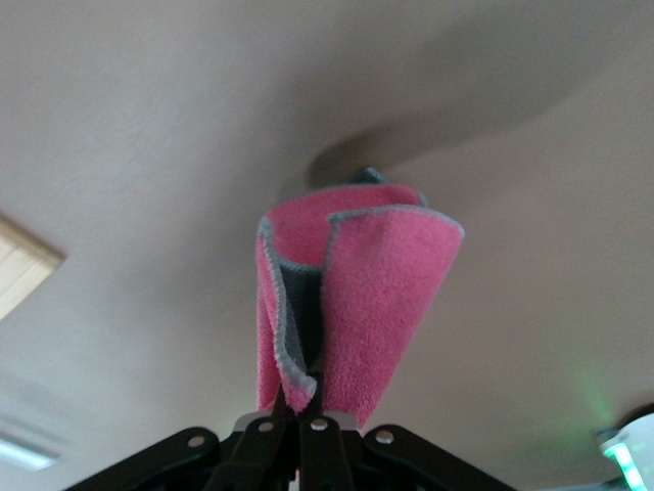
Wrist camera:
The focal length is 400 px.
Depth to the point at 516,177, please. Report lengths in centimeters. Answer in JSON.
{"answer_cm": 30.1}

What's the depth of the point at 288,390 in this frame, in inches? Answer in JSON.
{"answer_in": 5.4}

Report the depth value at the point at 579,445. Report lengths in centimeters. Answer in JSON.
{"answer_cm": 56.7}

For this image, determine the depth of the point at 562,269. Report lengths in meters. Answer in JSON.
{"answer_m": 0.354}

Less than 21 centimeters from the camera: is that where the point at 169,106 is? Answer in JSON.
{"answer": false}

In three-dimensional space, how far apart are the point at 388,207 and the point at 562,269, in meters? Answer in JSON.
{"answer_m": 0.238}

